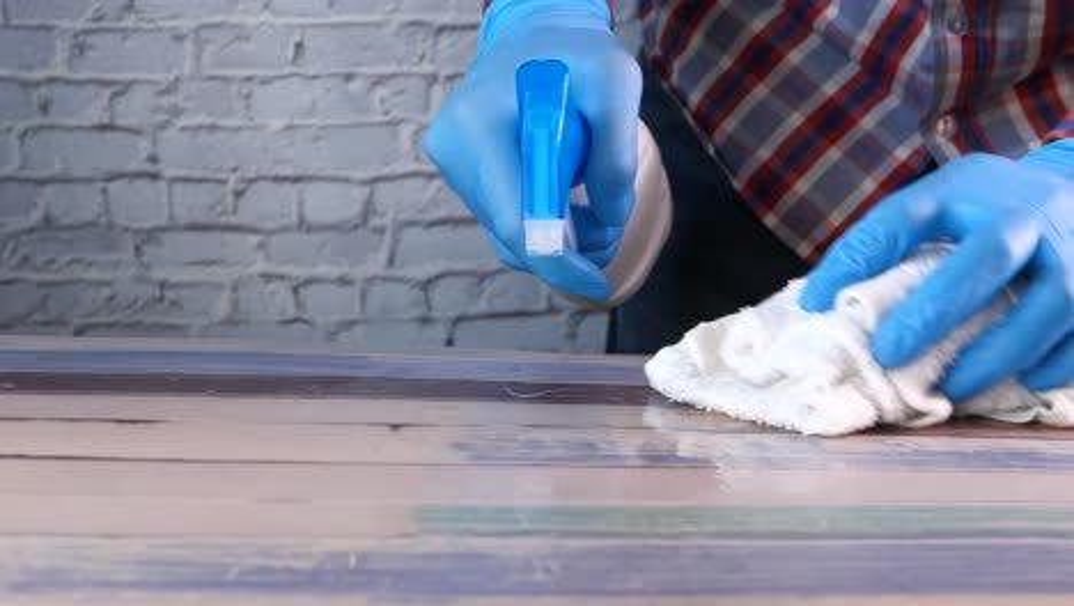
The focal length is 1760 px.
The depth of the blue spray bottle is 80.6 cm.
